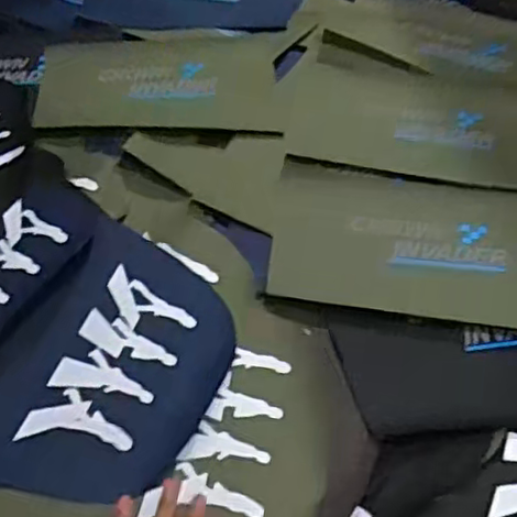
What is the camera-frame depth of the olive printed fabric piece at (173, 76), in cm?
95.1
